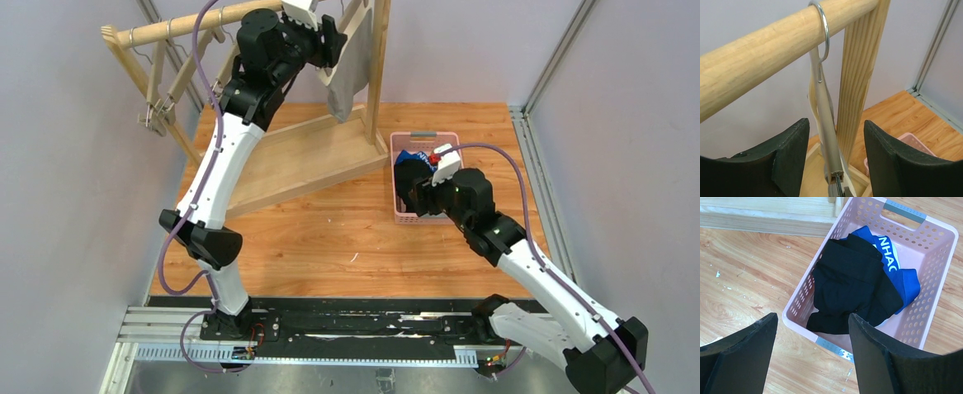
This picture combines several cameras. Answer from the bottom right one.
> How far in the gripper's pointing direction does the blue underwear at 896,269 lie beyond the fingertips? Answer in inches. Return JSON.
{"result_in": 7.0}
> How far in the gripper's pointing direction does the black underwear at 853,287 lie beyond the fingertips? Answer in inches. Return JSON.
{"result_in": 4.0}
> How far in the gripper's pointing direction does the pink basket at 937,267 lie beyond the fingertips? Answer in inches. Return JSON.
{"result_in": 6.5}
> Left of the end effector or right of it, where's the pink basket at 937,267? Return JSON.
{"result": "right"}
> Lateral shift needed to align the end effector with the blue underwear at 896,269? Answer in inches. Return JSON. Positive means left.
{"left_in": -6.0}
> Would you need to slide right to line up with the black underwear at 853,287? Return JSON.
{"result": true}
